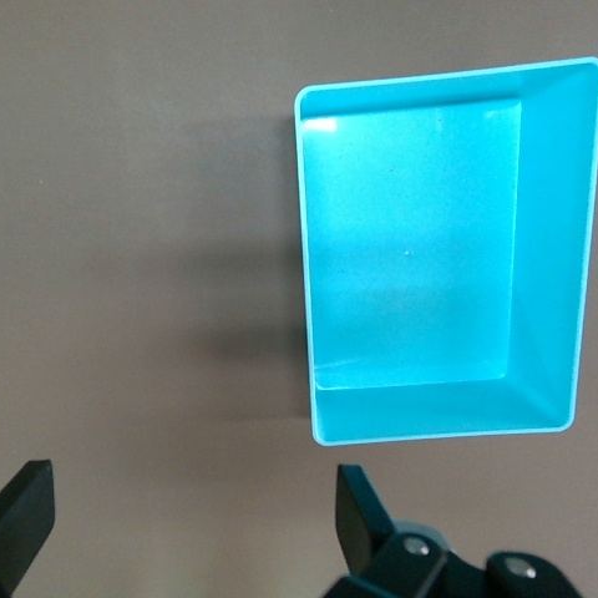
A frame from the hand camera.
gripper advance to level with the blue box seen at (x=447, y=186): 34.2 centimeters
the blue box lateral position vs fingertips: 23.6 centimeters right
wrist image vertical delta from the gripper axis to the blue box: 13.8 centimeters up
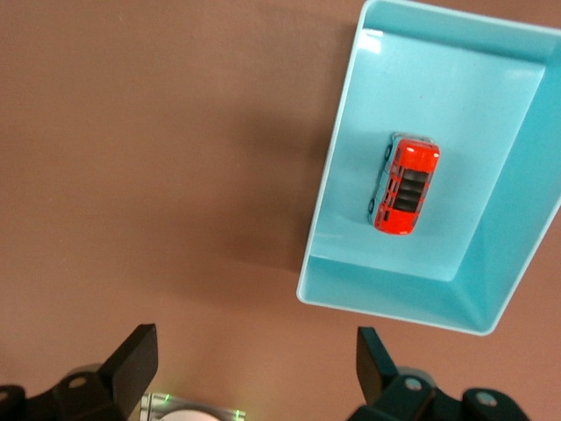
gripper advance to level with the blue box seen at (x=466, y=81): 24.9 centimeters
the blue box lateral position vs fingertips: 22.8 centimeters right
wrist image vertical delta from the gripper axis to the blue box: 18.4 centimeters up
